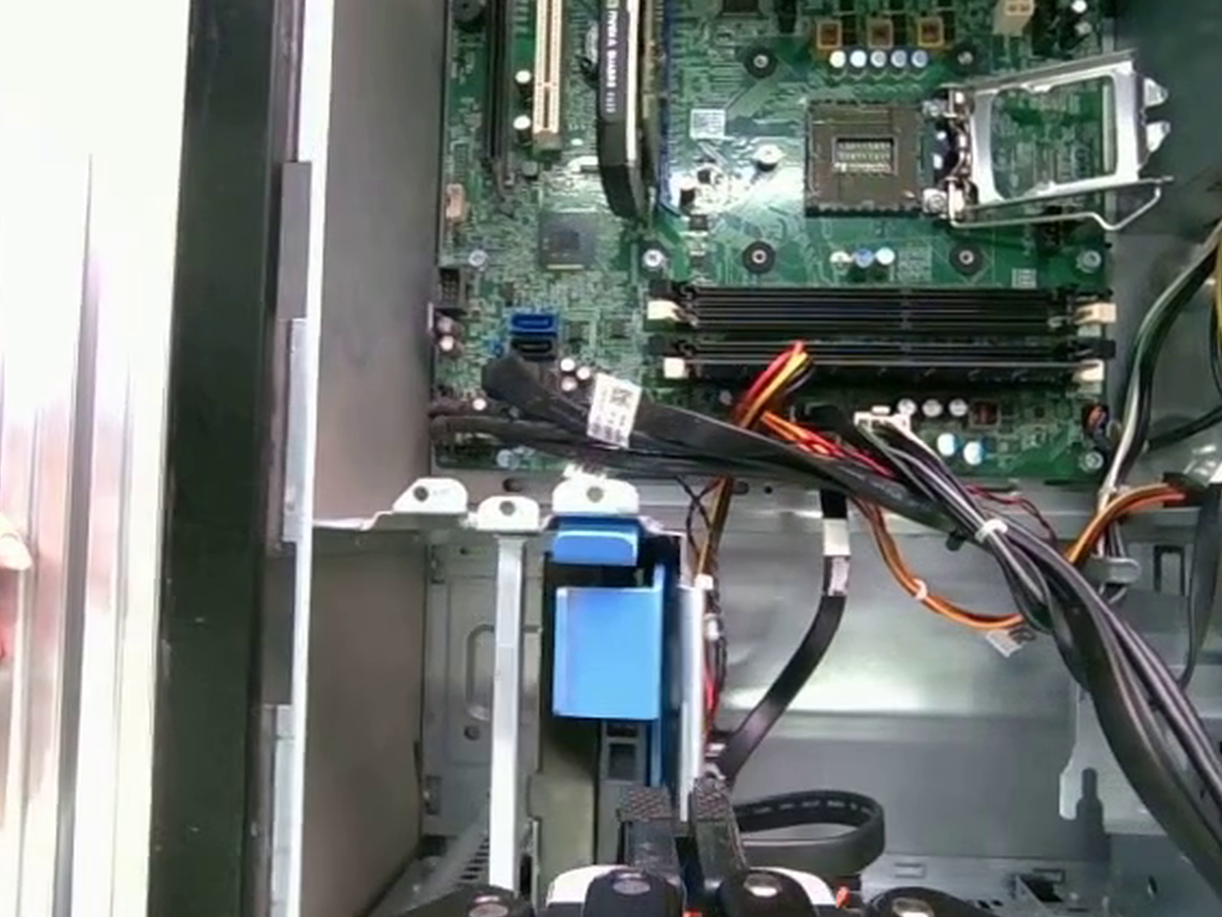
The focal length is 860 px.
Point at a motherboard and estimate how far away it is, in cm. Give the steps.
Position in the image: (703, 155)
Endpoints: (440, 217), (1069, 217)
Size in the image = 1069 − 440 = 629 px
Actual size ≈ 22.5 cm
Distance from the camera = focal length × actual size / size in the image = 860 × 22.5 / 629 = 30.8 cm
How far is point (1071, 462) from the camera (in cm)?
30.5
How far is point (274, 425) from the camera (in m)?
0.168
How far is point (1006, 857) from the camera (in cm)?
31.6
